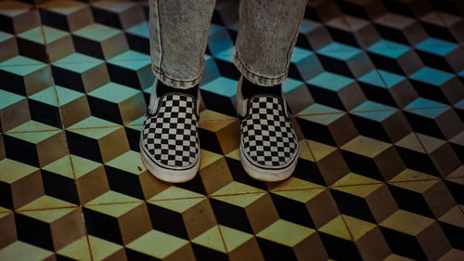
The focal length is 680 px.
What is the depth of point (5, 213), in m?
1.185
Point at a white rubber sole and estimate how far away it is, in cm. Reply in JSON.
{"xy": [267, 172], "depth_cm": 124.4}
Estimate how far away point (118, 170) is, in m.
1.268
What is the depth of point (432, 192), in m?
1.291
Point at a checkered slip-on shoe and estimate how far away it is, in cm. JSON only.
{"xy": [266, 137], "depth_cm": 127.8}
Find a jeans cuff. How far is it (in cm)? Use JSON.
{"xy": [256, 76], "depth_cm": 123.2}
